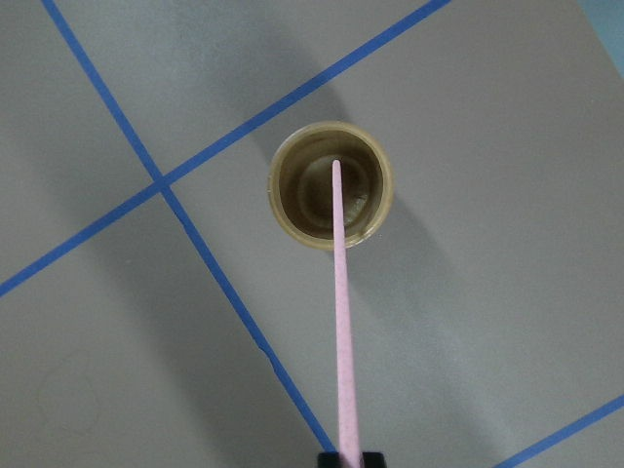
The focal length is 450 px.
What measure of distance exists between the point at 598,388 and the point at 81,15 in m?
0.597

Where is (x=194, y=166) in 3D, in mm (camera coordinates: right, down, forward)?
(-112, -63, 426)

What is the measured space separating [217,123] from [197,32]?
86mm

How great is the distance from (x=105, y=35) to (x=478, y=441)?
20.47 inches

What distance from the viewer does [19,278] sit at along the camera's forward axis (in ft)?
1.459

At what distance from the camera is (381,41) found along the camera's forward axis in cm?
40.7

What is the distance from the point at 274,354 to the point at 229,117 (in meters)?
0.229

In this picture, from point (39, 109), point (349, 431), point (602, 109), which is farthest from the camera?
point (39, 109)

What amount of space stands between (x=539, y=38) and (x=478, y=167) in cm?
12.4

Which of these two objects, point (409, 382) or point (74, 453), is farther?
point (74, 453)

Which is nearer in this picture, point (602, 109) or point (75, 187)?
point (602, 109)

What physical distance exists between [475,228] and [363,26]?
210 millimetres

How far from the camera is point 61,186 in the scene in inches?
17.15

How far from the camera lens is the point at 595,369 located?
0.414 metres

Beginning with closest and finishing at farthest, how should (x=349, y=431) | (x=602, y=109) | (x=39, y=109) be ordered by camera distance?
1. (x=349, y=431)
2. (x=602, y=109)
3. (x=39, y=109)

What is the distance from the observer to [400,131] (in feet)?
1.346

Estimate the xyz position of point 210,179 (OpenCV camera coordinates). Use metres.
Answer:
(-0.097, -0.050, 0.426)

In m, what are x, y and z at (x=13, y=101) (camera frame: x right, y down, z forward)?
(-0.289, -0.126, 0.432)

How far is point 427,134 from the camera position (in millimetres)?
409

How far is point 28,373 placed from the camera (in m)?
0.453

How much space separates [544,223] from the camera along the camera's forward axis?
407mm

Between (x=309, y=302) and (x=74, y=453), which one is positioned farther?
(x=74, y=453)

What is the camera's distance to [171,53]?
0.422 meters
